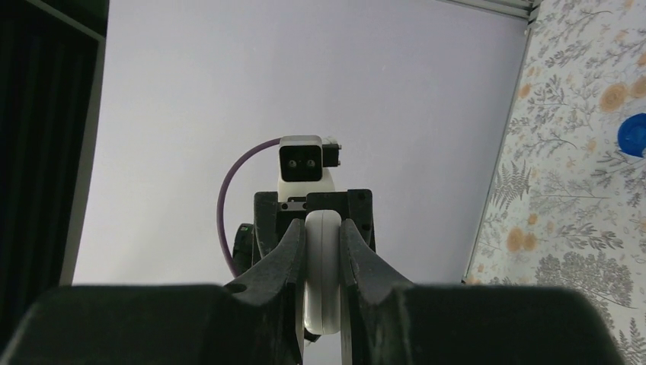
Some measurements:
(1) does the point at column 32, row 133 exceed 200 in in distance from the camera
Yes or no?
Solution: no
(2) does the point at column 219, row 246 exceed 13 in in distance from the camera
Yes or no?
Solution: yes
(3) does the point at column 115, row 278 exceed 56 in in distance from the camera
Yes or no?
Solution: no
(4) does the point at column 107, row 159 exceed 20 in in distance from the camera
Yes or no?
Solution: yes
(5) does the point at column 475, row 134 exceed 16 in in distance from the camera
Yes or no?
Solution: yes
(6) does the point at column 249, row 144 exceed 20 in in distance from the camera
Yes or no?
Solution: yes
